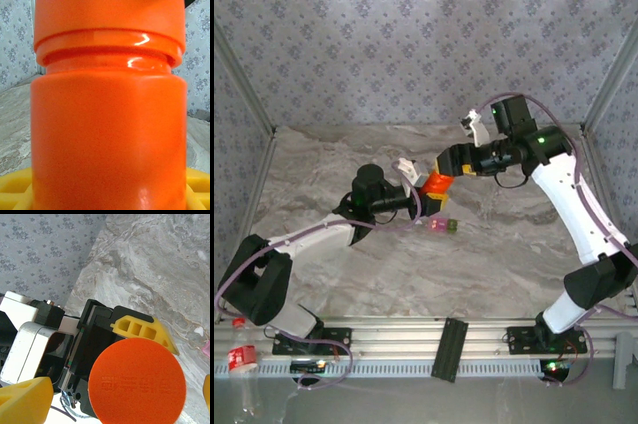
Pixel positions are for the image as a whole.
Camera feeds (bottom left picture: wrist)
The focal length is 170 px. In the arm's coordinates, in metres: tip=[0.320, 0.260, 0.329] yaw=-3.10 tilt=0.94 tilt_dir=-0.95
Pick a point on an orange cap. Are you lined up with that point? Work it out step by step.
Orange cap: pixel (137, 383)
Going straight down, the gripper lands at: (127, 383)
Offset right in the picture ~ 0.010 m
Offset up in the picture ~ 0.002 m
Picture right, in the arm's axes = (cos(yaw), sin(yaw)) = (cos(-3.10), sin(-3.10)) = (-0.999, -0.042)
Picture up, in the arm's axes = (-sin(yaw), cos(yaw)) = (0.042, -0.999)
Move = offset right * picture right + offset up * picture up = 0.010 * (-0.999, -0.042) + 0.002 * (0.042, -0.999) = (-0.010, -0.002) m
Target = tip + move = (0.320, 0.260) + (-0.010, -0.002) = (0.310, 0.258) m
Length of the move = sqrt((-0.010)**2 + (-0.002)**2) = 0.010 m
Lined up (within 0.02 m)? 0.010 < 0.02, so yes
